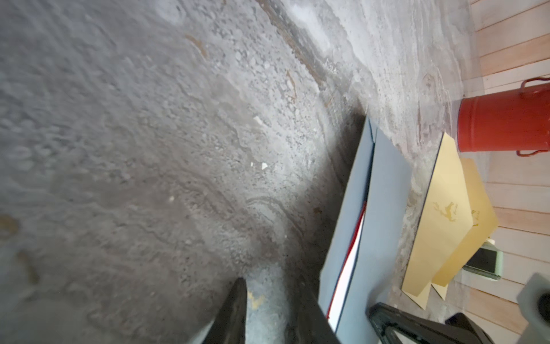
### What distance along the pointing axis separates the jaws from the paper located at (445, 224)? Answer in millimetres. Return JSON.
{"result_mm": 127}

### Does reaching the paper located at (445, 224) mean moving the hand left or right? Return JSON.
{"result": "right"}

